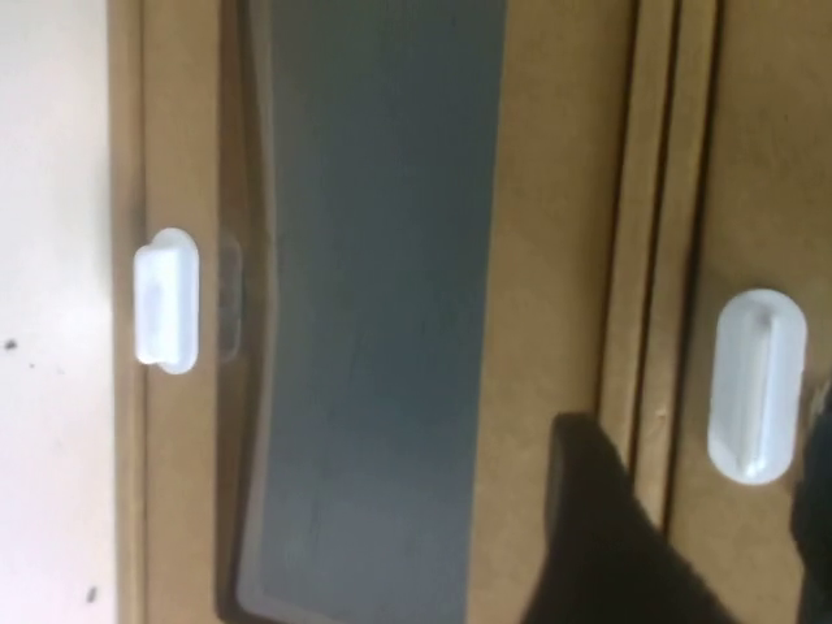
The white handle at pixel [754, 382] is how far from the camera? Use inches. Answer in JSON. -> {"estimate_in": 6.0}
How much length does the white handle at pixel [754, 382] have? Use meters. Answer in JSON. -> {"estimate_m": 0.039}
